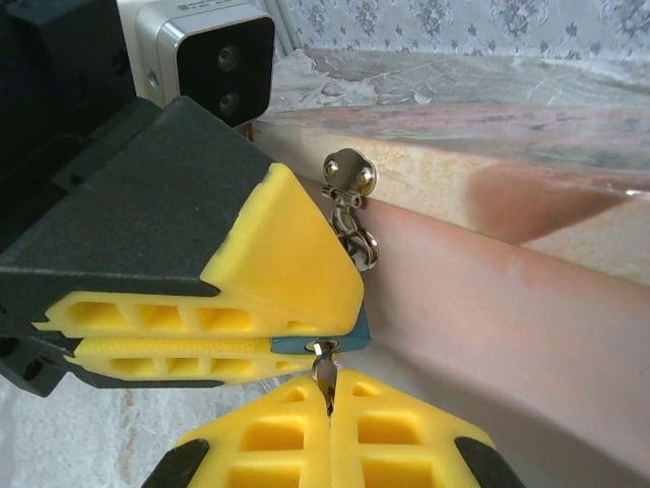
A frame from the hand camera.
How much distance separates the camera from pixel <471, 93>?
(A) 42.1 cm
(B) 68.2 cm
A
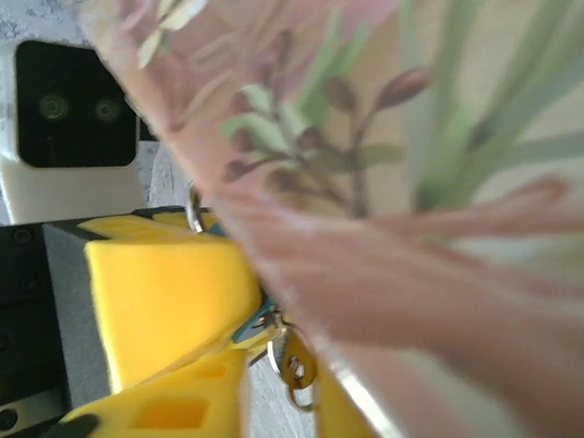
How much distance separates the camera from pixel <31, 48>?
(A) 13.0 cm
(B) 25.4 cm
A
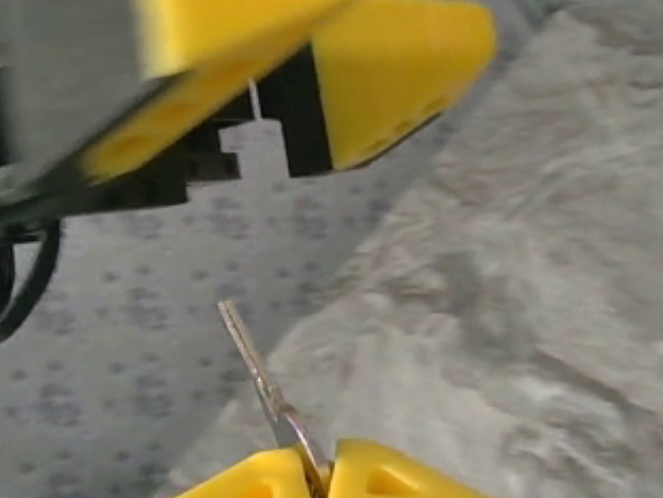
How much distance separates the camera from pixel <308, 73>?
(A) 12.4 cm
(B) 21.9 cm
B
